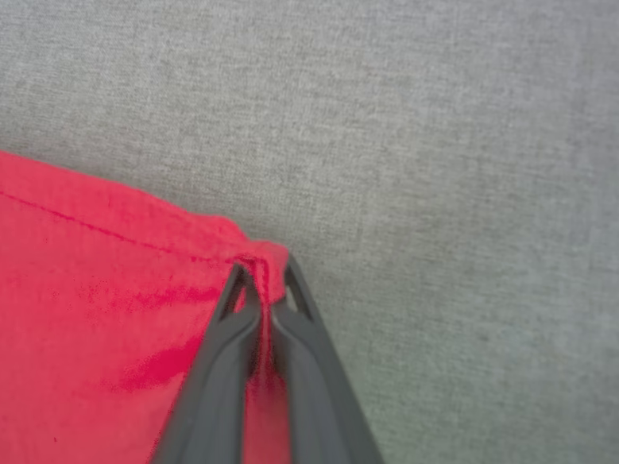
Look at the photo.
> distance from camera to point (56, 81)?
[a] 296 millimeters
[b] 82 millimeters
[c] 43 millimeters
[d] 156 millimeters
d
> Tell me the distance from the viewpoint to point (247, 95).
[a] 151 millimeters
[b] 100 millimeters
a
> Estimate how far from the lens point (558, 382) is.
[a] 863 millimeters
[b] 463 millimeters
[c] 248 millimeters
[d] 133 millimeters
d
> Where along the depth axis is point (581, 388), counting from the camera?
[a] 60 millimeters
[b] 133 millimeters
b
> How far is point (247, 95) away from point (461, 202)?
[a] 43 millimeters
[b] 62 millimeters
[c] 88 millimeters
[d] 126 millimeters
c
